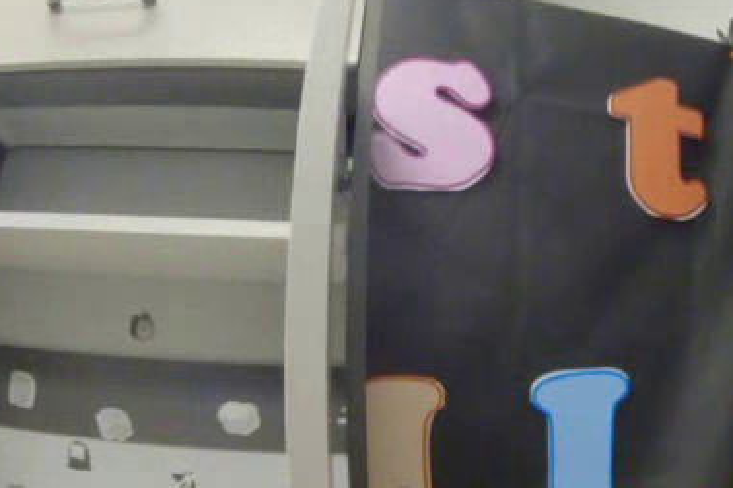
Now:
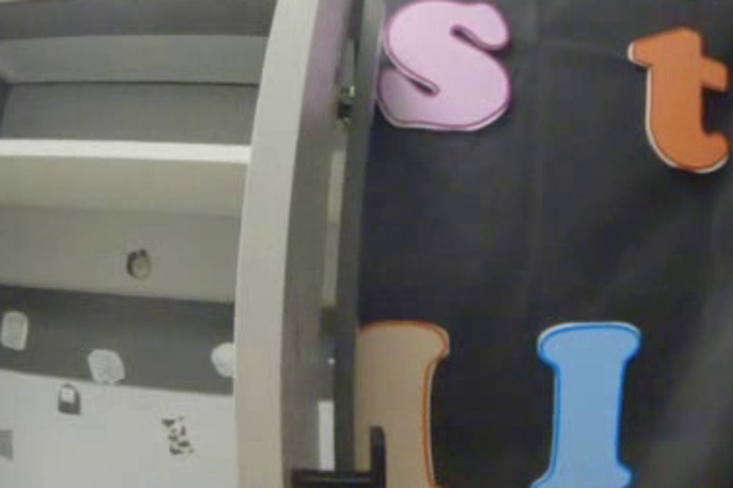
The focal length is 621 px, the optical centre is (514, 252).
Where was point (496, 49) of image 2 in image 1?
[480, 108]
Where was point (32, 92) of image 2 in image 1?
[28, 155]
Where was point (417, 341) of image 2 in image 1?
[414, 393]
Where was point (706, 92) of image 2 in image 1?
[683, 140]
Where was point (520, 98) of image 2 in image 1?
[504, 155]
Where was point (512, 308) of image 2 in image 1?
[504, 358]
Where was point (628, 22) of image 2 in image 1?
[607, 74]
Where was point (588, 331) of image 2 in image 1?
[578, 377]
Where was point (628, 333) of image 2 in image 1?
[617, 377]
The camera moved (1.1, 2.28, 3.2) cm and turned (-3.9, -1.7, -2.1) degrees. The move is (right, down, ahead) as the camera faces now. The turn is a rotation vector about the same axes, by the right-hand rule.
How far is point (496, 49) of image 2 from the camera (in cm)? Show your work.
Match in image 1: (480, 108)
Lens distortion: too large to triangulate
Estimated depth ≈ 86.7 cm
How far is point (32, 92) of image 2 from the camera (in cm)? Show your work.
Match in image 1: (28, 155)
Lens distortion: too large to triangulate
Estimated depth ≈ 60.2 cm
